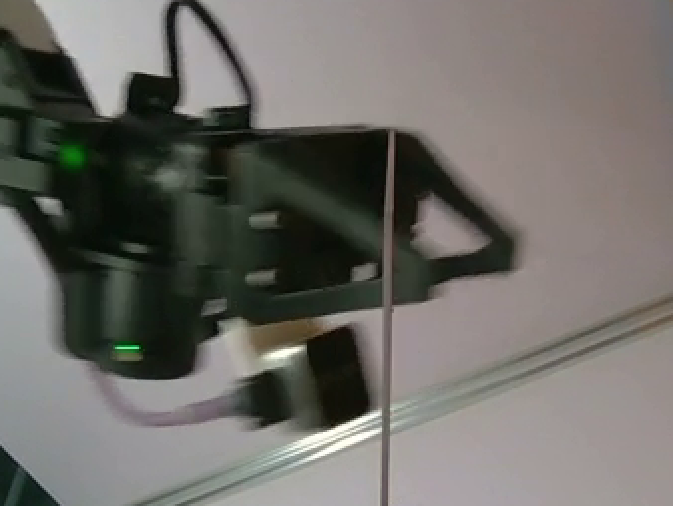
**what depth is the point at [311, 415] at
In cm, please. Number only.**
32.3

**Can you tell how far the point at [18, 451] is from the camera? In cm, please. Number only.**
101.7

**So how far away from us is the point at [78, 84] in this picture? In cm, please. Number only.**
39.8

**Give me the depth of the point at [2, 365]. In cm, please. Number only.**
94.3

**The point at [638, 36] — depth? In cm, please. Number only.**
74.8

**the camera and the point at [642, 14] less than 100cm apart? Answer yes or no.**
Yes

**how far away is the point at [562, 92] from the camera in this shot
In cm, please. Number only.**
78.0

